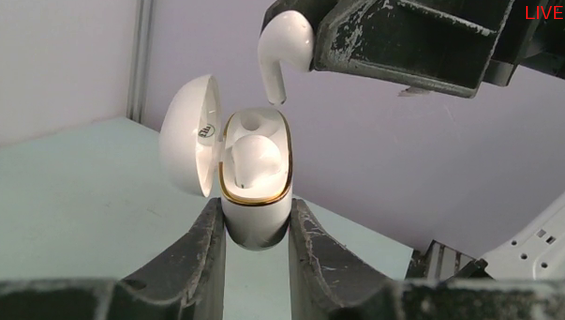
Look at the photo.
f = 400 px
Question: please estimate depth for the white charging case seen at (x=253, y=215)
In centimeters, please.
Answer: Depth: 11.8 cm.

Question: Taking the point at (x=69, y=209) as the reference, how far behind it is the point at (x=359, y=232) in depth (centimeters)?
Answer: The point at (x=359, y=232) is farther by 14.6 cm.

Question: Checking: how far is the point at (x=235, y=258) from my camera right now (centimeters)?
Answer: Roughly 58.8 cm.

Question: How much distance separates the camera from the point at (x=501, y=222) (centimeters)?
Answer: It's about 71.2 cm away.

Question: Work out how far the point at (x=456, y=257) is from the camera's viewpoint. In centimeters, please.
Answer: Estimated at 74.2 cm.

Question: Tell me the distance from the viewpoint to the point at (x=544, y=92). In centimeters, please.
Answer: The depth is 63.0 cm.

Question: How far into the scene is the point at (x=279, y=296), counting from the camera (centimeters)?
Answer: Roughly 54.2 cm.

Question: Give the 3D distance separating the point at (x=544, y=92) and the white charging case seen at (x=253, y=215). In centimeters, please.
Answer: They're about 66.8 cm apart.

